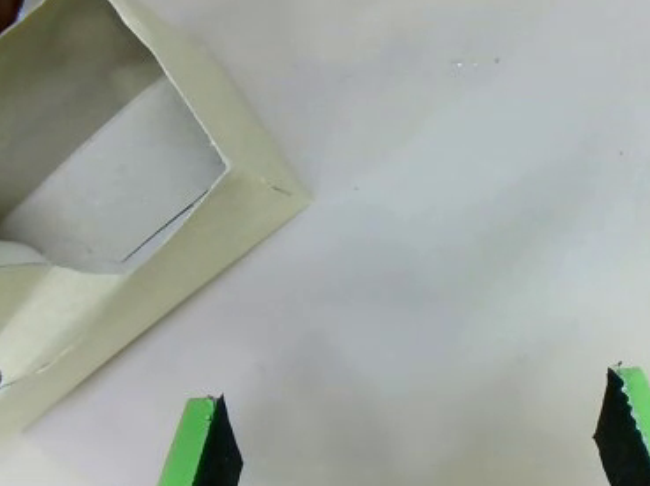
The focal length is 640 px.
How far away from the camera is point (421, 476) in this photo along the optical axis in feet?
0.76

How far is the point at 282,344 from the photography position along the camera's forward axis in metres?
0.25

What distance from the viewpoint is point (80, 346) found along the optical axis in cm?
21.7

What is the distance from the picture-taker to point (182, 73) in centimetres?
18.2

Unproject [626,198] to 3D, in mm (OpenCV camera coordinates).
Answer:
(112, -17, 221)

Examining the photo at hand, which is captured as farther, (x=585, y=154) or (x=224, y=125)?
(x=585, y=154)

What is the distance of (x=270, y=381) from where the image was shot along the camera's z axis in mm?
246

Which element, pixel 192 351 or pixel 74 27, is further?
pixel 192 351

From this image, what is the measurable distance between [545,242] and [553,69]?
6.7 centimetres

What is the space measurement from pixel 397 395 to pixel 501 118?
112 mm

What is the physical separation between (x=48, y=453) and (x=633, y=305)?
0.26m

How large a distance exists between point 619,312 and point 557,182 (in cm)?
5.4

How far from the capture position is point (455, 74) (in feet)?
0.78

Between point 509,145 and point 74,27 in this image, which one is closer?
point 74,27

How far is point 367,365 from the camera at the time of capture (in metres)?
0.24

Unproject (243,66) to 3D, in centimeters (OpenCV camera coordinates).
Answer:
(-3.4, -7.3, 25.7)

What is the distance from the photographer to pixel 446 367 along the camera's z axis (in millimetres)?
232
